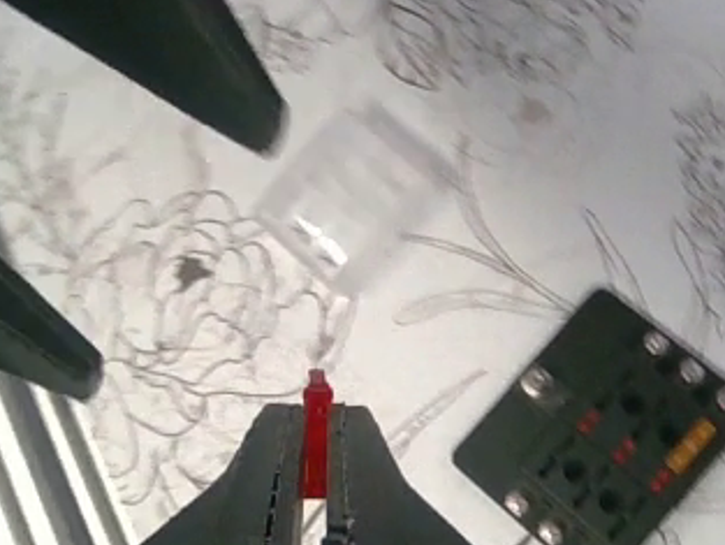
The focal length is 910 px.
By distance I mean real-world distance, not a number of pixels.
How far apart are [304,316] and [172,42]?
0.21m

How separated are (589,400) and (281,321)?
0.414 ft

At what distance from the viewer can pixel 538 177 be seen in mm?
357

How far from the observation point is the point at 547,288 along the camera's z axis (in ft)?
1.14

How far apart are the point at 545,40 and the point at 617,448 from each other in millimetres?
164

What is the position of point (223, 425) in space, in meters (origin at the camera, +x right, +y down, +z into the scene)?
(-0.057, 0.062, 0.366)

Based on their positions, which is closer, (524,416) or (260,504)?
(260,504)

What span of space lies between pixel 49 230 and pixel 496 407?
21.5 cm

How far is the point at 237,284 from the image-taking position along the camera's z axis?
37.8cm

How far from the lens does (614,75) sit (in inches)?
14.13

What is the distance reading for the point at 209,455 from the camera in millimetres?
364

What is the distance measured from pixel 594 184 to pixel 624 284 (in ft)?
0.13

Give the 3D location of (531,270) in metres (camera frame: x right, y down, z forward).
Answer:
(0.064, -0.001, 0.349)

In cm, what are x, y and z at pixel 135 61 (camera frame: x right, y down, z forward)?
(-4.5, -4.2, 18.1)

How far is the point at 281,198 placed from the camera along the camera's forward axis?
1.255ft

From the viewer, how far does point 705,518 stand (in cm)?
31.4

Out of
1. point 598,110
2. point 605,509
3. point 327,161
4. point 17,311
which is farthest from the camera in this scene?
point 327,161

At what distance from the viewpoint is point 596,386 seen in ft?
1.03

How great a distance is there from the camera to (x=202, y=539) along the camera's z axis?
86 millimetres

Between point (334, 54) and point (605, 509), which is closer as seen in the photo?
point (605, 509)

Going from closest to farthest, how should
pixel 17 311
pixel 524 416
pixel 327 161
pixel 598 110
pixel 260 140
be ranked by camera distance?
pixel 17 311, pixel 260 140, pixel 524 416, pixel 598 110, pixel 327 161

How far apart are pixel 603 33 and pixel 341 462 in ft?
0.96

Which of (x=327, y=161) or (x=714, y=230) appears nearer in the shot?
(x=714, y=230)
